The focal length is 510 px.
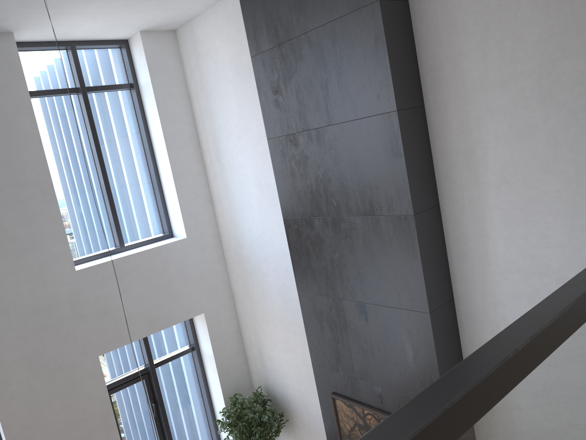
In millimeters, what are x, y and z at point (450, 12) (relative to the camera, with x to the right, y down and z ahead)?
(1041, -1369, 3350)

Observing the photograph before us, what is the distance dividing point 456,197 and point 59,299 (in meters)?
3.96

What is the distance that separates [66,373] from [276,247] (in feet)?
8.18

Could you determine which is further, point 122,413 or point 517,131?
point 122,413

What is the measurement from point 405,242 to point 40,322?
3672mm

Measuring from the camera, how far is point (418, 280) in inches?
145

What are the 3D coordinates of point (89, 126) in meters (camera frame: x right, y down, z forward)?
(-2.28, -1.04, 5.69)

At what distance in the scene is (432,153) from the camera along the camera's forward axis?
3.71 m

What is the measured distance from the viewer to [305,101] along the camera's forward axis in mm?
4133

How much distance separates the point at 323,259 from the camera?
444cm

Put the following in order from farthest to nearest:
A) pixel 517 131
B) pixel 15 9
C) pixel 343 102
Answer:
pixel 15 9 → pixel 343 102 → pixel 517 131

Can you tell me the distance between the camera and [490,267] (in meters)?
3.58

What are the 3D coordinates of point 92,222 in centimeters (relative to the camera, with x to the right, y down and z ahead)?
(-229, 3, 581)

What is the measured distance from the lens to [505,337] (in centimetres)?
75

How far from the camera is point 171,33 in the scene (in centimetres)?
594

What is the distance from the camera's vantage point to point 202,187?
618 centimetres

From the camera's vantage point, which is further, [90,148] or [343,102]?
[90,148]

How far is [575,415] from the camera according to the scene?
34.6 inches

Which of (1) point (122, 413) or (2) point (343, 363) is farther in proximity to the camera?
(1) point (122, 413)

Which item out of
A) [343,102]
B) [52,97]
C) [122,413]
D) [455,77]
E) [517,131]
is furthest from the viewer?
[122,413]

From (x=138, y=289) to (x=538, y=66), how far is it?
4.47 m

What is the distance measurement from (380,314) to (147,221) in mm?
3369

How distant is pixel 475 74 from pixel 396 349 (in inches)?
84.0
